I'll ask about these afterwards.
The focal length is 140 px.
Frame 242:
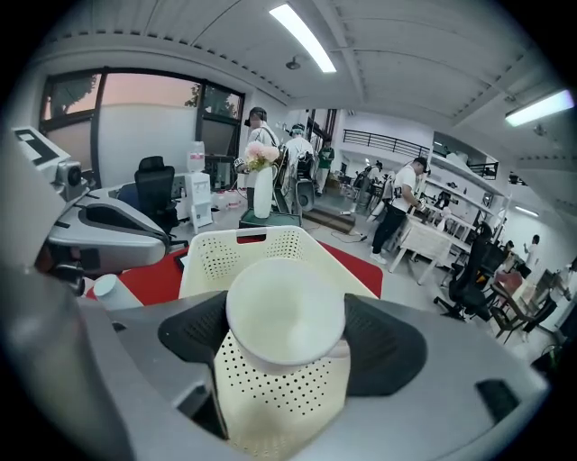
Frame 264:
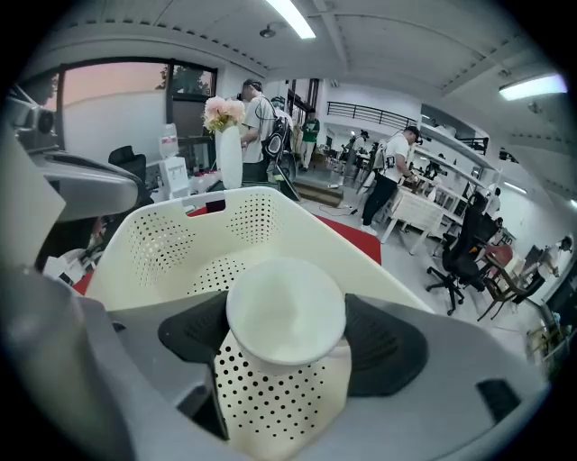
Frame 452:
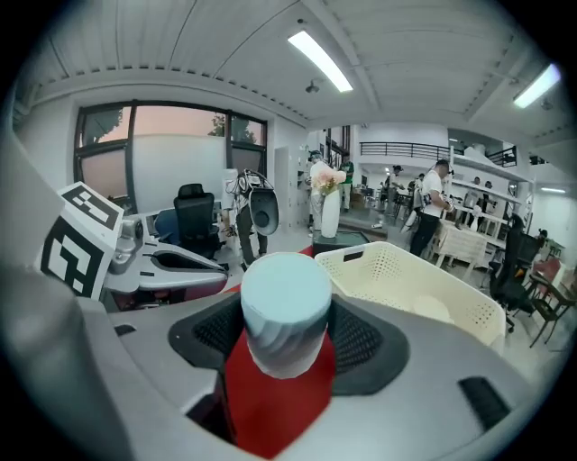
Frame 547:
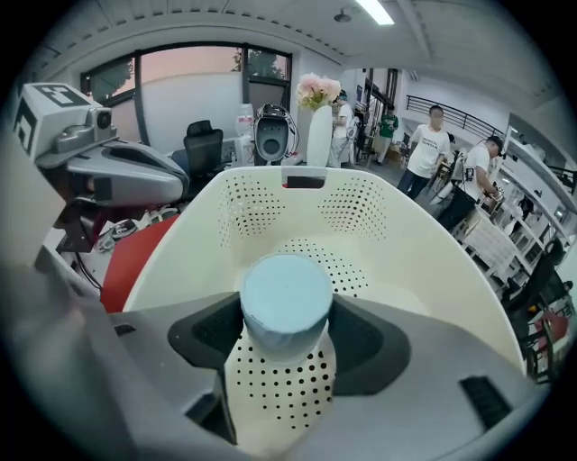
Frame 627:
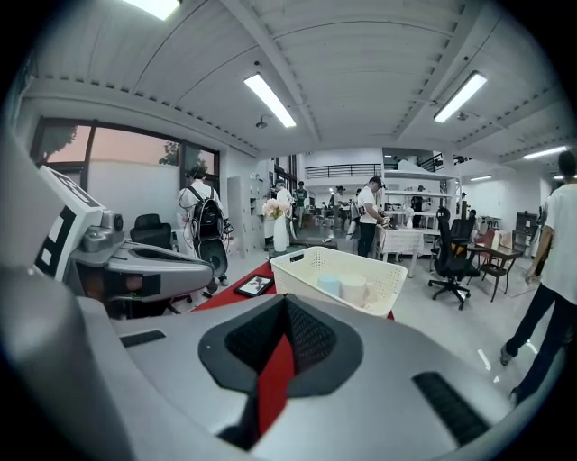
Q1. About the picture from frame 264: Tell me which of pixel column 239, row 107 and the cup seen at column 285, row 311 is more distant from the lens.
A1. Pixel column 239, row 107

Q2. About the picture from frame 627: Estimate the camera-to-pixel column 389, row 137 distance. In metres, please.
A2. 2.4 meters

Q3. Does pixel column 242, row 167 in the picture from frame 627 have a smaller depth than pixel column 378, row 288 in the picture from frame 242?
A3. No

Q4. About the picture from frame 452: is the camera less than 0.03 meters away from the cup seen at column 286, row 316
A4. No

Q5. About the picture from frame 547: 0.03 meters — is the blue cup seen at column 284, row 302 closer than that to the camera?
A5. No

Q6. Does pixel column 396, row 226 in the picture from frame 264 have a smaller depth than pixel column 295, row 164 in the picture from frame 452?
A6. Yes

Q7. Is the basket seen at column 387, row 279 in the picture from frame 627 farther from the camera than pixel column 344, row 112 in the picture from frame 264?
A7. No

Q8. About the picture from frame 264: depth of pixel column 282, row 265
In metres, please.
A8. 0.1 meters

